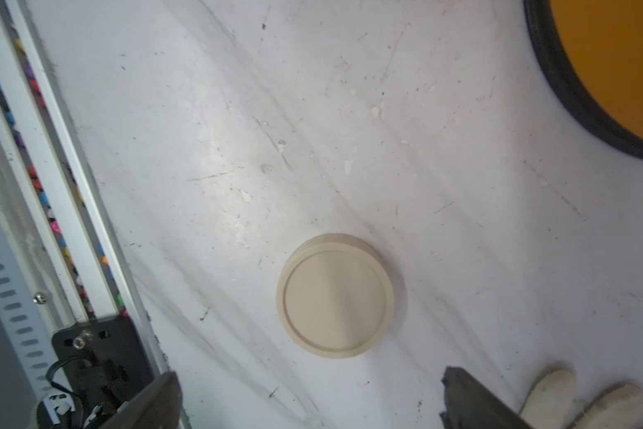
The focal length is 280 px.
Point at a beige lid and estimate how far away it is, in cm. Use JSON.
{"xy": [334, 295], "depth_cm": 19.0}
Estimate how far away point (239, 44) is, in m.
0.178
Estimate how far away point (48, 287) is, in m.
0.230
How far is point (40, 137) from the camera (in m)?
0.207
